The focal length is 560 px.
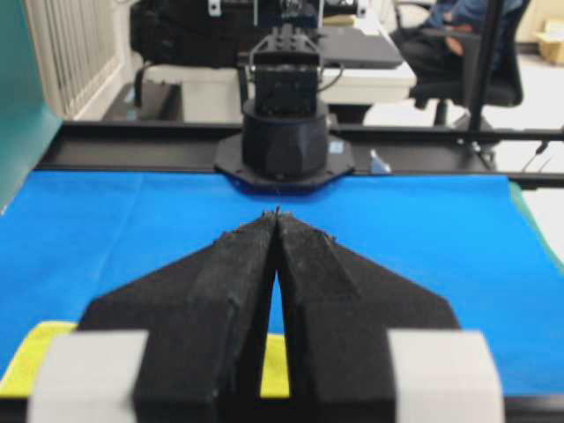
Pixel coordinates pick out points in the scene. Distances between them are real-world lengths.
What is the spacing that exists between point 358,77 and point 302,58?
21.79 inches

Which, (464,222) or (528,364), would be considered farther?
(464,222)

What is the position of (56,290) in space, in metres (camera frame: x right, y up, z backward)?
(-0.231, -0.089, -0.601)

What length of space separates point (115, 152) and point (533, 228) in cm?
64.5

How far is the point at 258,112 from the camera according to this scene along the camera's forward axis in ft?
2.57

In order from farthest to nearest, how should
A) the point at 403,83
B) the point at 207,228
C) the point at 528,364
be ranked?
1. the point at 403,83
2. the point at 207,228
3. the point at 528,364

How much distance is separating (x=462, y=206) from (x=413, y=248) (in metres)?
0.14

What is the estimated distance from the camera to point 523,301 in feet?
1.94

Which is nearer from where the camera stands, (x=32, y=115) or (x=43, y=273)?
(x=43, y=273)

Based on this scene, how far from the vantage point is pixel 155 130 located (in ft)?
3.26

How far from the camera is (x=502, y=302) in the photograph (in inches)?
23.28

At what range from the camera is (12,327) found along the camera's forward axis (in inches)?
21.57

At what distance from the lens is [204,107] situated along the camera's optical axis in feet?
4.63

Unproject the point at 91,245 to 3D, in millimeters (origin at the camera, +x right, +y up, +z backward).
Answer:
(-218, -45, -676)

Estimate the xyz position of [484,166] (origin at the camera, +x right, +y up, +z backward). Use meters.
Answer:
(0.338, 0.065, -0.890)

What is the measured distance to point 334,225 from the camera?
0.72m

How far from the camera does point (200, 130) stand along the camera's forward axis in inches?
39.18

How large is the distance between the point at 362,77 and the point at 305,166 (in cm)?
55.8

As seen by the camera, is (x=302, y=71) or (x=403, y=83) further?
(x=403, y=83)

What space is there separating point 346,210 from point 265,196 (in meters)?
0.12

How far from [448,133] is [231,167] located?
0.40m

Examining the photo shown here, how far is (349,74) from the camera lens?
1283 millimetres

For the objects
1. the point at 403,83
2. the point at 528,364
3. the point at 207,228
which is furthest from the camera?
the point at 403,83
